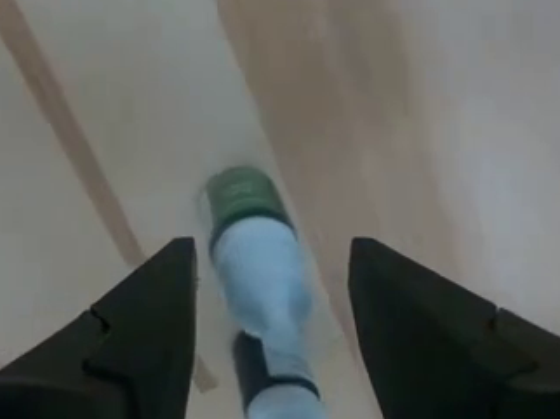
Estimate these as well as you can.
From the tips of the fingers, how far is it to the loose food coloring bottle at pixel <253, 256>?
I estimate 0.5 cm.

